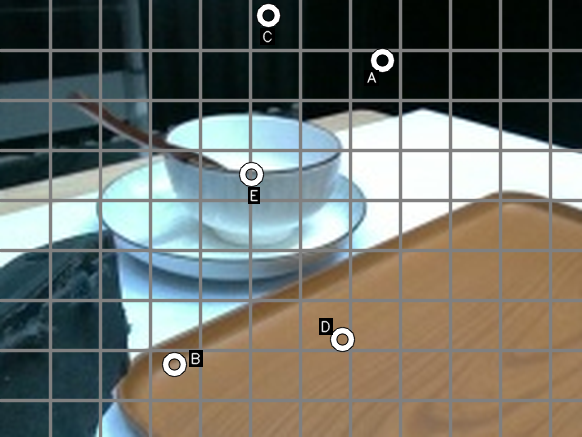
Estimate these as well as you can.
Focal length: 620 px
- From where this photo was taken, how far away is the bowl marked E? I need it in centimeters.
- ~36.3 cm.
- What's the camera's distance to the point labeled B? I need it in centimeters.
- ~30.9 cm.
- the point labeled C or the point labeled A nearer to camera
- The point labeled A.
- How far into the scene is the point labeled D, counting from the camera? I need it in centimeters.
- ~33.1 cm.
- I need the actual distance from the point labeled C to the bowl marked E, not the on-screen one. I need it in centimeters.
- ~249.5 cm.
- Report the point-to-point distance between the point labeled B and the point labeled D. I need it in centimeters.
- ~8.7 cm.
